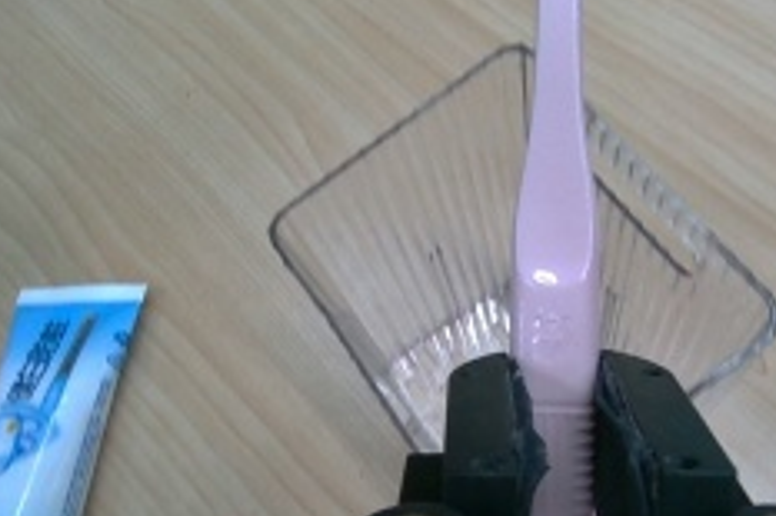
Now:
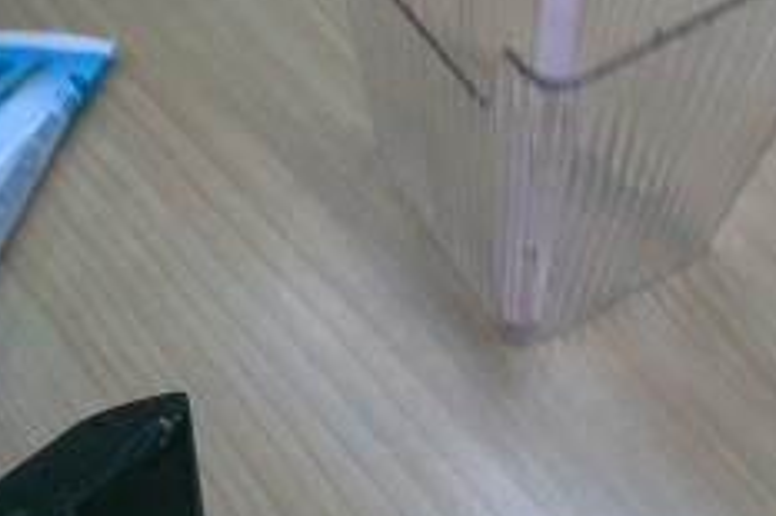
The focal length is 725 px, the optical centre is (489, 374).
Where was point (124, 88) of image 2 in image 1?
[160, 326]
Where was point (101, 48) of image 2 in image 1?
[136, 294]
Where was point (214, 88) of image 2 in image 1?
[234, 316]
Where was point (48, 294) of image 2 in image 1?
out of view
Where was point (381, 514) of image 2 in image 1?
out of view
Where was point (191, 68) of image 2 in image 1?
[212, 296]
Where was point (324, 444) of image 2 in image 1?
out of view
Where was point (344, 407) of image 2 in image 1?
out of view
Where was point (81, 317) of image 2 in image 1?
out of view
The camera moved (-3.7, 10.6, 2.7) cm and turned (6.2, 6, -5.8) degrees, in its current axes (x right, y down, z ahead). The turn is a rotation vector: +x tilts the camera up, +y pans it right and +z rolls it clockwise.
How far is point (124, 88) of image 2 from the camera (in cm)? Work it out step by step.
In image 1: (160, 326)
Lens distortion: small
Without the rotation = (160, 326) rotated by (-6.2, -6, 5.8) degrees = (68, 365)
Parallax in y = 365 - 88 = 277 px
Pixels from centre = 365 - 374 = -9 px
Depth = (focal length · move down - pixels from centre · move ahead) / parallax = (725 · 10.6 - (-9) · 2.7) / 277 = (7685 - (-24.3)) / 277 = 7709.3 / 277 = 27.8 cm
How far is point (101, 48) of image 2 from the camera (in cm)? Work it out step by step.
In image 1: (136, 294)
Lens distortion: small
Without the rotation = (136, 294) rotated by (-6.2, -6, 5.8) degrees = (47, 329)
Parallax in y = 329 - 48 = 281 px
Pixels from centre = 329 - 374 = -45 px
Depth = (focal length · move down - pixels from centre · move ahead) / parallax = (725 · 10.6 - (-45) · 2.7) / 281 = (7685 - (-121.5)) / 281 = 7806.5 / 281 = 27.8 cm
